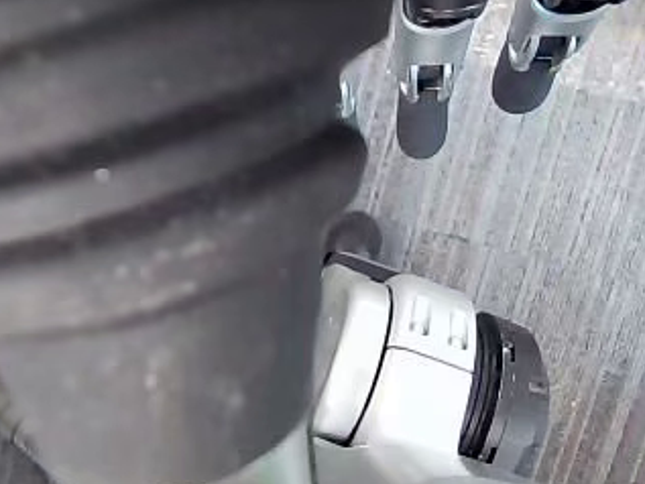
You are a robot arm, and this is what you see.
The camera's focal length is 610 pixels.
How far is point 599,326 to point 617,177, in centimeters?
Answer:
14.4 centimeters
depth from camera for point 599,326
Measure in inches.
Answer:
24.8 inches
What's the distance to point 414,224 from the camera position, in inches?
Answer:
23.9 inches
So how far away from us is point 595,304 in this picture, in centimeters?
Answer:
62.5 centimeters
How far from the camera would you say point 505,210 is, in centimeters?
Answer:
60.4 centimeters
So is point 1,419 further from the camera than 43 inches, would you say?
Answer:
no
